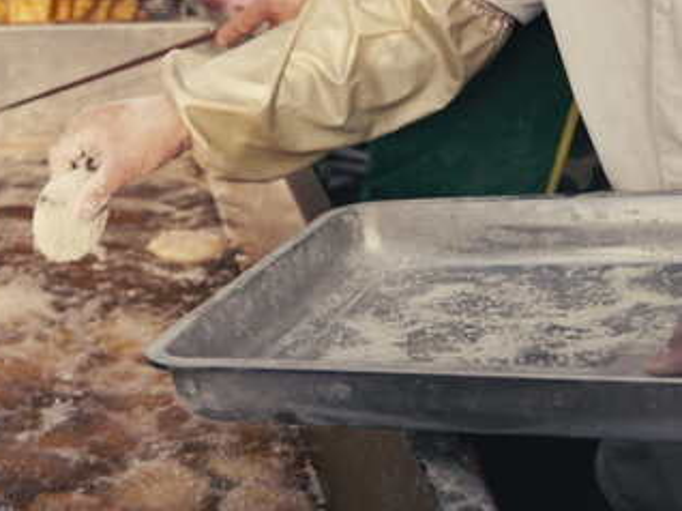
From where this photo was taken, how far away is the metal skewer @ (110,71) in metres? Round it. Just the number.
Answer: 2.0
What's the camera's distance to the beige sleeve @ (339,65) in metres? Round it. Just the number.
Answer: 1.6
